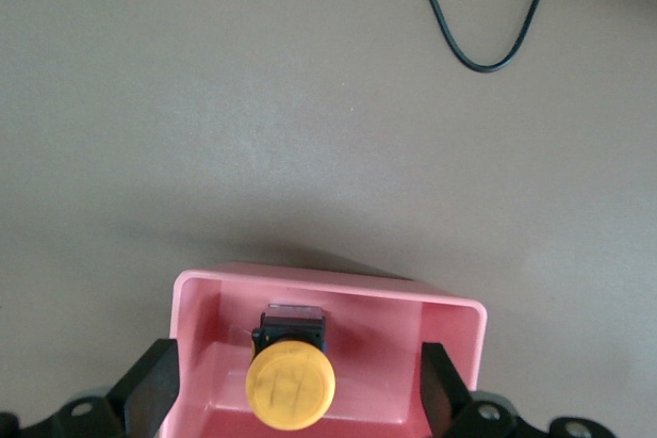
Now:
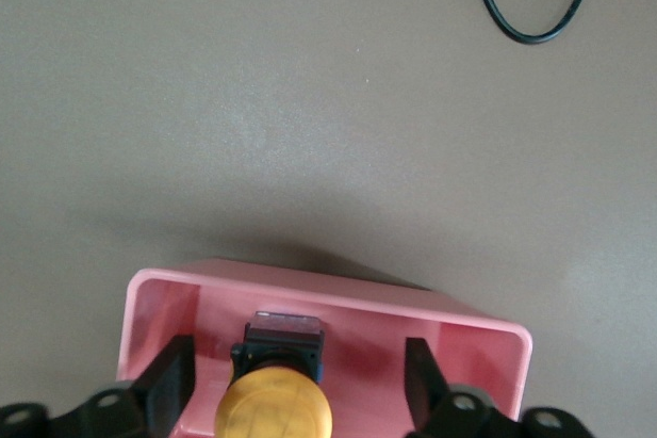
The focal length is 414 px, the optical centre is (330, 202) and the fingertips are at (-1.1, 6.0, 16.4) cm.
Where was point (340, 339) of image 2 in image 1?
[338, 323]
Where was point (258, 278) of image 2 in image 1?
[271, 274]
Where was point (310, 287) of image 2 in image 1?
[313, 280]
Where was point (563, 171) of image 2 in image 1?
[518, 176]
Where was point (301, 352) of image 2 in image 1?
[308, 332]
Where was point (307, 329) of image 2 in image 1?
[311, 316]
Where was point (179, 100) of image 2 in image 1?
[197, 132]
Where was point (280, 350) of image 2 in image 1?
[291, 331]
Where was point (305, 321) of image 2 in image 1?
[309, 310]
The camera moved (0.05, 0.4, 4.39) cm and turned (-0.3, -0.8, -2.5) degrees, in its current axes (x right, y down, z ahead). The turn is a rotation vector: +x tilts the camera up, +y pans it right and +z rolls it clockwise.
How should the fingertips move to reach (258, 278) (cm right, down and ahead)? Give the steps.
Same point in image 1: (271, 274)
Lens distortion: small
With the camera's turn undone = (271, 274) rotated by (0.3, 0.8, 2.5) degrees = (274, 269)
Disparity in x = 274 - 258 = 16 px
Pixels from centre = 274 - 330 = -56 px
Depth = (focal length * move right - pixels from centre * move ahead) / disparity = (414 * 0.05 - (-56) * 4.39) / 16 = (20.7 - (-245.84)) / 16 = 266.54 / 16 = 16.7 cm
Right of the camera = (x - centre x) * depth / focal length = (258 - 330) * 16.7 / 414 = -2.9 cm
Down from the camera = (y - centre y) * depth / focal length = (278 - 202) * 16.7 / 414 = 3.1 cm
Offset = (right, down, depth) - fingertips = (-2.9, 3.1, 16.7) - (-1.1, 6.0, 16.4) = (-1.8, -2.9, 0.3) cm
If I closed now, would that point be between the fingertips? no
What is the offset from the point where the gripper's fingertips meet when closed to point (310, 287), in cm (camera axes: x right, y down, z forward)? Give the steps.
Same point in image 1: (313, 280)
Lens distortion: small
With the camera's turn undone = (313, 280) rotated by (0.3, 0.8, 2.5) degrees = (315, 277)
Disparity in y = 277 - 287 = -10 px
Pixels from centre = 277 - 202 = 75 px
Depth = (focal length * move down - pixels from centre * move ahead) / disparity = (414 * 0.4 - 75 * 4.39) / (-10) = (165.6 - 329.25) / (-10) = -163.65 / (-10) = 16.4 cm
Right of the camera = (x - centre x) * depth / focal length = (310 - 330) * 16.4 / 414 = -0.8 cm
Down from the camera = (y - centre y) * depth / focal length = (287 - 202) * 16.4 / 414 = 3.4 cm
Offset = (right, down, depth) - fingertips = (-0.8, 3.4, 16.4) - (-1.1, 6.0, 16.4) = (0.3, -2.6, 0.0) cm
If I closed now, would that point be between the fingertips? no
